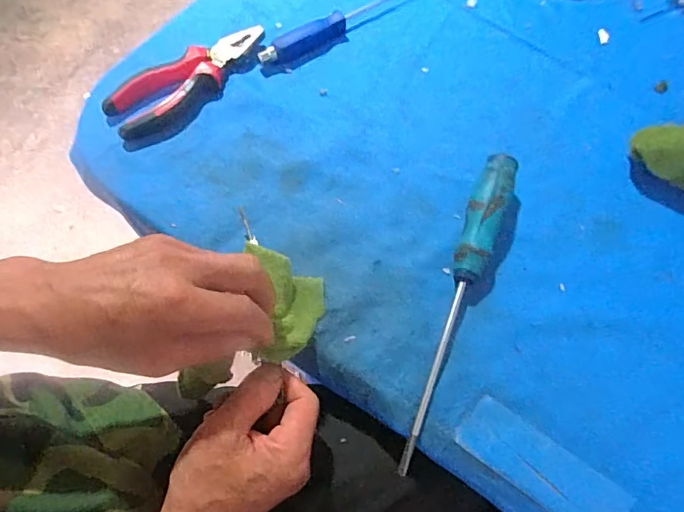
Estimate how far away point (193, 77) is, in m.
0.425
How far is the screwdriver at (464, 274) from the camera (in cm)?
35.3
